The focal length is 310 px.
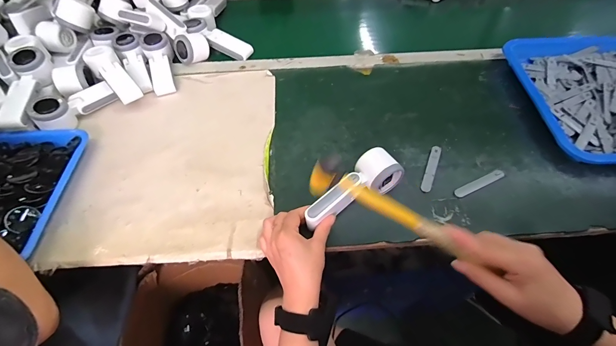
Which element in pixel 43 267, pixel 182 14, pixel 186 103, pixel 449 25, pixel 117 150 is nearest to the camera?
pixel 43 267

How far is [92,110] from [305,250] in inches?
19.67

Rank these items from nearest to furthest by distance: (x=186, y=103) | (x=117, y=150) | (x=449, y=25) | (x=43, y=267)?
(x=43, y=267)
(x=117, y=150)
(x=186, y=103)
(x=449, y=25)

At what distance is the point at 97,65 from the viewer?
2.024ft

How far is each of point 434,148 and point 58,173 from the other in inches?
24.46

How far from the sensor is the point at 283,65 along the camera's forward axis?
671 mm

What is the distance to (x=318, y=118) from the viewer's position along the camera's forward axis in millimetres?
589

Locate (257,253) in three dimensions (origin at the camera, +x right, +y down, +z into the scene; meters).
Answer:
(-0.072, 0.114, 0.439)

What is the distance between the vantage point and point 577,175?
0.50 m

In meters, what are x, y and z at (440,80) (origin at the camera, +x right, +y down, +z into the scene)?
(0.272, -0.190, 0.636)

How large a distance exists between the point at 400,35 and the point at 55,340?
47.75 inches

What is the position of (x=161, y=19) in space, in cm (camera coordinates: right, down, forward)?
(-31.7, -33.3, 67.3)

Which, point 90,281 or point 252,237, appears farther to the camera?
point 90,281

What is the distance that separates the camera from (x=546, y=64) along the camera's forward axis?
623mm

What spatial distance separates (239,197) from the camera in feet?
1.60

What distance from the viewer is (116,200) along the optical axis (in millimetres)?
493

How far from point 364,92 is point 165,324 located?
795 mm

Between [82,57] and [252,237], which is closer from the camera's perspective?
[252,237]

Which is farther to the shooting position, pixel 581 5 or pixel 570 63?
pixel 581 5

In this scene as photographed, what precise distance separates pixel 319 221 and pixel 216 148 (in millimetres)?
234

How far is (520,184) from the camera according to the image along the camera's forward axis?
487mm

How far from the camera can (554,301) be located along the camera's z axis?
0.942 feet
